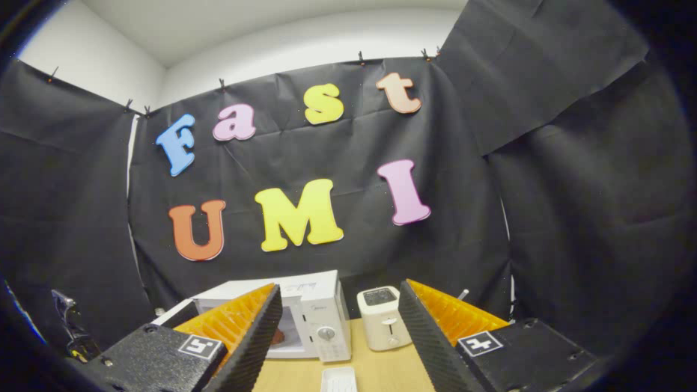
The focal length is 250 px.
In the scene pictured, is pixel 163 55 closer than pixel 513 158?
No

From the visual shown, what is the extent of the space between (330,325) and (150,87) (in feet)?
8.529

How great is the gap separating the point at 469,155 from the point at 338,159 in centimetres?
66.3

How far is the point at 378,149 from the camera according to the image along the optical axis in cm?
110.9

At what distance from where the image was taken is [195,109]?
3.544 ft

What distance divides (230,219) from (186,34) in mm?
2231

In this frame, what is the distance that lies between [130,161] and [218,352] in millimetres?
1506

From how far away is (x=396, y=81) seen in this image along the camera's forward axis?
3.887 ft

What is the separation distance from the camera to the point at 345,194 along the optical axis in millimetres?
1074

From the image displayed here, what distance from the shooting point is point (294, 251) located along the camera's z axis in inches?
39.47

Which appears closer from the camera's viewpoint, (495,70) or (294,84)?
(495,70)

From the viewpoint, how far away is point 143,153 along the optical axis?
980 millimetres

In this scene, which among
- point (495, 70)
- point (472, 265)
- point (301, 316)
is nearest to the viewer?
point (301, 316)

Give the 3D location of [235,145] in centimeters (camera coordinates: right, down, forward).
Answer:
(-55.8, -28.5, 107.5)

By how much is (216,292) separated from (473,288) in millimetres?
1091

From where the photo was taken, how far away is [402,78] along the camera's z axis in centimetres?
119.8

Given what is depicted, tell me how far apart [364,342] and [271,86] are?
1396 mm

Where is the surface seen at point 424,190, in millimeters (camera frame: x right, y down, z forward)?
(350, -28, 1073)

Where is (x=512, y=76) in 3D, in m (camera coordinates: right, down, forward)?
(0.673, -0.530, 0.678)

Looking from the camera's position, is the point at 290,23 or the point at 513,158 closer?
the point at 513,158

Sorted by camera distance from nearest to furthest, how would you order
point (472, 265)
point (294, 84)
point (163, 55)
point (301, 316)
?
point (301, 316)
point (472, 265)
point (294, 84)
point (163, 55)

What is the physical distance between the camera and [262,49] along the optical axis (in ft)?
5.204

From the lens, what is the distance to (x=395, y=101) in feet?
3.797
